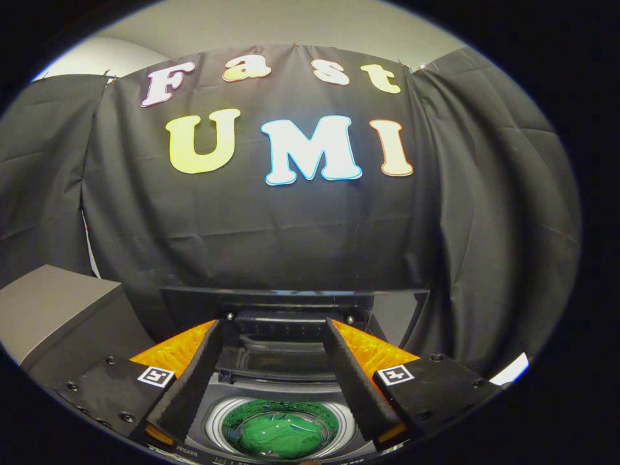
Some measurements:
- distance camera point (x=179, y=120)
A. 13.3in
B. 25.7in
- B
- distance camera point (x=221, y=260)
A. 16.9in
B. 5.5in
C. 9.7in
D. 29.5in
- D
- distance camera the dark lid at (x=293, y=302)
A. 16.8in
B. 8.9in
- B
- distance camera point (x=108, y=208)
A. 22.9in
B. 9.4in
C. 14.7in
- A
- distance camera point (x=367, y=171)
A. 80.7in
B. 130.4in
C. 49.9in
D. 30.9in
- D
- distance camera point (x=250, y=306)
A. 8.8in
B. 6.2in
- A
